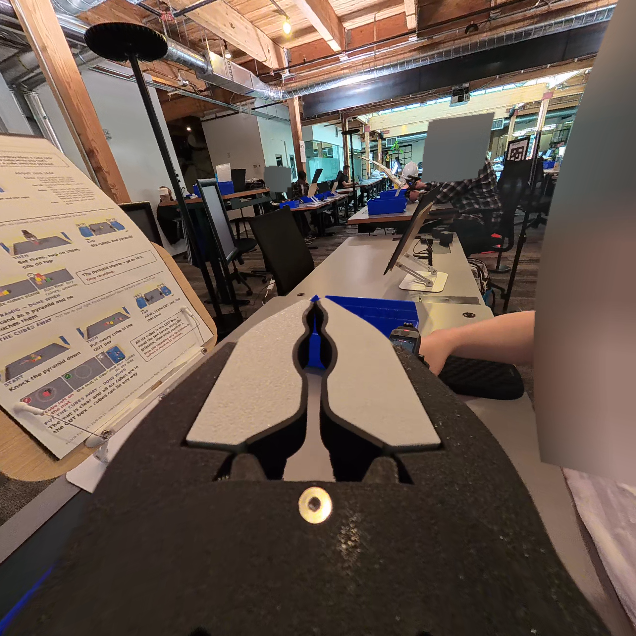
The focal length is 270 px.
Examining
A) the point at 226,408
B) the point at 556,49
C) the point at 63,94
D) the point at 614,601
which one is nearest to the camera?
the point at 226,408

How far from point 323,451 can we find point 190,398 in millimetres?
422

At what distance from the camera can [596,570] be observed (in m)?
0.284

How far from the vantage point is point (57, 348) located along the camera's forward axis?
33.8 cm

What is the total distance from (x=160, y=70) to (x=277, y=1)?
6.836 ft

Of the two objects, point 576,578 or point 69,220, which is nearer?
point 576,578

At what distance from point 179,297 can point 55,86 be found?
3013 millimetres

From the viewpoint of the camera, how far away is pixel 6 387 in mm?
293

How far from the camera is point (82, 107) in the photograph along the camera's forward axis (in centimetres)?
224.0

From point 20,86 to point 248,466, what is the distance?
17.620 feet

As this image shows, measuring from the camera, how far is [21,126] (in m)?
2.866

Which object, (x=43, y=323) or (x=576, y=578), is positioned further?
(x=43, y=323)

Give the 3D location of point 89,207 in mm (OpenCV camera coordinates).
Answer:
(-367, -177, 428)

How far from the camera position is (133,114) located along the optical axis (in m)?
4.557

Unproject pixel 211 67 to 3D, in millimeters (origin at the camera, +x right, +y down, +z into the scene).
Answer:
(-1546, -3645, 3886)

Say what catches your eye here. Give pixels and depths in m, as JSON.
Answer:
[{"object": "blue box", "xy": [375, 309], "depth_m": 0.734}, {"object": "instruction board", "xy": [86, 292], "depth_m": 0.380}]

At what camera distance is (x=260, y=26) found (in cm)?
446.4

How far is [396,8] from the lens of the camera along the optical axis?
4.317m
